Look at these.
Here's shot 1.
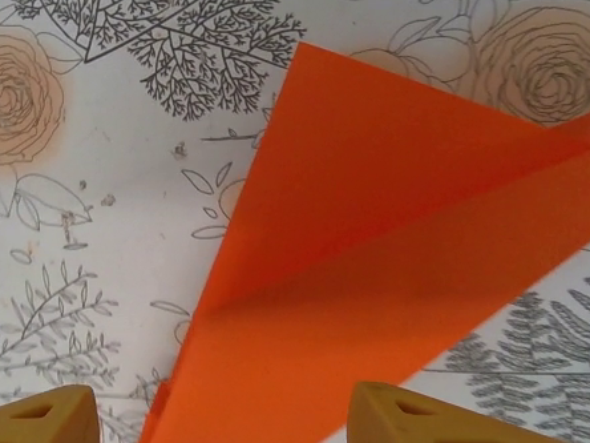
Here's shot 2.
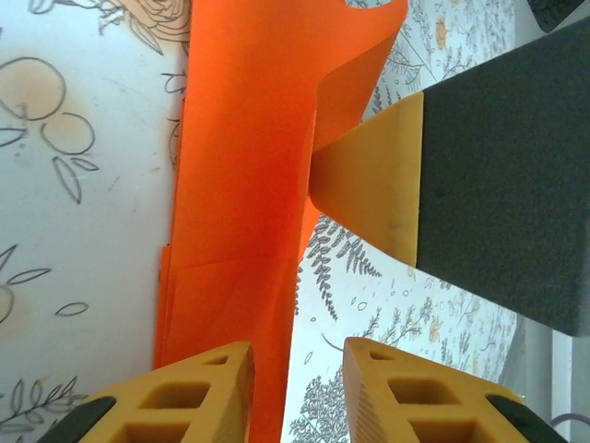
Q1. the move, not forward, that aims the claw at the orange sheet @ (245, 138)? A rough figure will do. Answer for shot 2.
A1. Slide 2 cm to the left and 5 cm up.

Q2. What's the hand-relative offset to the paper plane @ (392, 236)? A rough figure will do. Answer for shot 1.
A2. About 4 cm to the right, 1 cm up and 4 cm forward.

